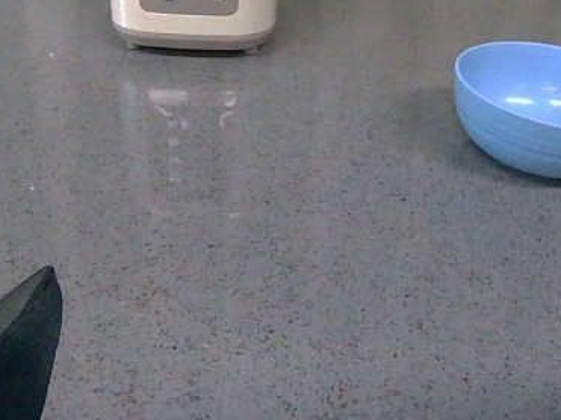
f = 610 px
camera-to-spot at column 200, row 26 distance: 50.5 centimetres
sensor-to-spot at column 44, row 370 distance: 9.4 centimetres
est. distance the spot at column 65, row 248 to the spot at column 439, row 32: 47.5 centimetres
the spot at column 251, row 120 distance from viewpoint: 45.1 centimetres
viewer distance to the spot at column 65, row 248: 32.1 centimetres
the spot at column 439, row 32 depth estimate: 63.8 centimetres
